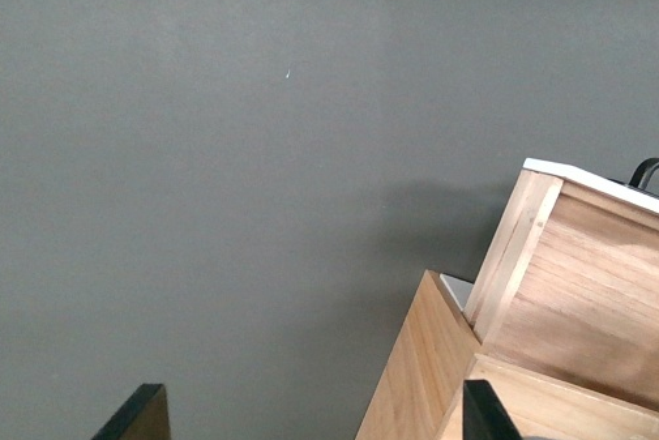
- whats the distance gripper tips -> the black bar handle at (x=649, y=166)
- About 34.9 centimeters.
